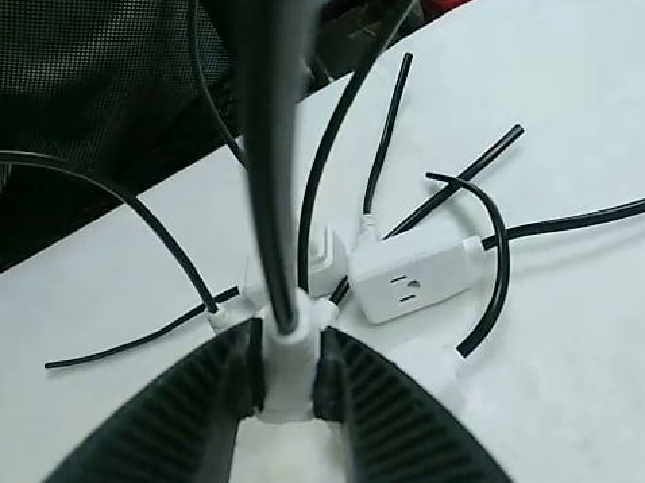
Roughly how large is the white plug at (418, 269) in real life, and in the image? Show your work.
Real span ≈ 5.8 cm
Endpoints: (351, 287), (483, 253)
Apparent span = √((483 − 351)² + (287 − 253)²) = 136 px
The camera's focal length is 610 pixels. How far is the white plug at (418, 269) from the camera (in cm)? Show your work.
Depth = focal length × real span ÷ apparent span = 610 × 5.8 ÷ 136 = 26.0 cm
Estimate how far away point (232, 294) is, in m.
0.327
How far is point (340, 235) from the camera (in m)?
0.321
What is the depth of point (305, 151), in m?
0.384
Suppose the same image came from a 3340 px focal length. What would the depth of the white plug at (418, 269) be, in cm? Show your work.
Depth = focal length × real span ÷ apparent span = 3340 × 5.8 ÷ 136 = 142.4 cm
